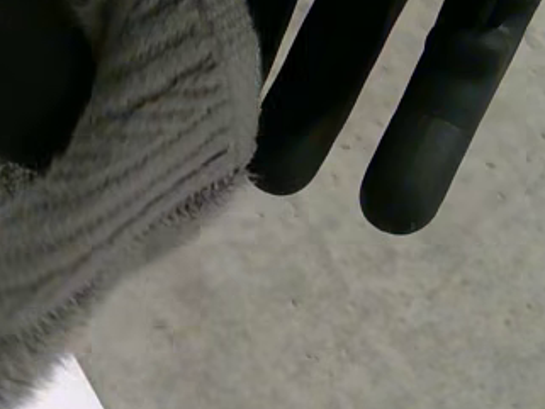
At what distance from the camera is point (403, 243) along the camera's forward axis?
67.9 centimetres

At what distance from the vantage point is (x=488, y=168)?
26.11 inches

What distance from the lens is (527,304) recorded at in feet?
2.197

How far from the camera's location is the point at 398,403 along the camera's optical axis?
69.3cm

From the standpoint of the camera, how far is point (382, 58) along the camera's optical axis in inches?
26.22

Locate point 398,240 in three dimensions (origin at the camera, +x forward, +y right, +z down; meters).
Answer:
(0.679, 0.122, 0.035)

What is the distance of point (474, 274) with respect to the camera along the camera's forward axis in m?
0.673

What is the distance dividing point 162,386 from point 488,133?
0.424 metres

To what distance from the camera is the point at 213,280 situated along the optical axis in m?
0.706

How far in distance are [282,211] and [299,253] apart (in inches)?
1.84

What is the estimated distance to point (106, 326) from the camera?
726 millimetres

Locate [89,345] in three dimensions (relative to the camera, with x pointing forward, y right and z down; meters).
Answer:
(0.731, -0.206, 0.158)

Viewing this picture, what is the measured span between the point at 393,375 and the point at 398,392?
0.059 feet

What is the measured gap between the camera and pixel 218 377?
71.4 centimetres

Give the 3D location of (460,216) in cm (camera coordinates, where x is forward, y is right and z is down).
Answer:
(67.0, 17.9, 1.2)

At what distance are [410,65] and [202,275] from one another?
296mm

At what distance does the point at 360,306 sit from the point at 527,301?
0.511ft
